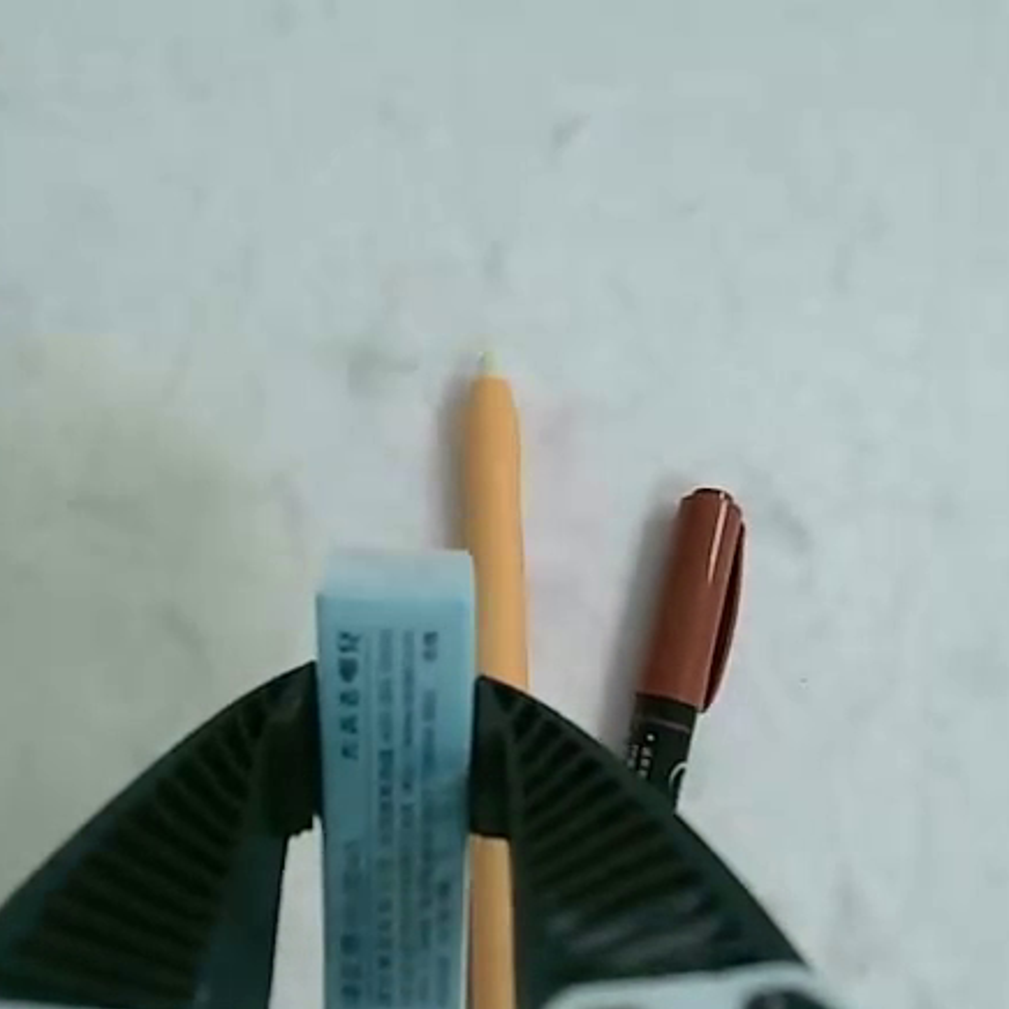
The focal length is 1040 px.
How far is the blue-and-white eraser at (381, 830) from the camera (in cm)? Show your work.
Real size: about 1.7 cm
Edge pixels: (322, 830), (468, 830)
Size in pixels = 468 - 322 = 146 px
Distance = focal length * real size / size in pixels = 1040 * 1.7 / 146 = 12.1 cm
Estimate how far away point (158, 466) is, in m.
0.205
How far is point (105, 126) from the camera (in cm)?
22.4
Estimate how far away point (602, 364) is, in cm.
22.9
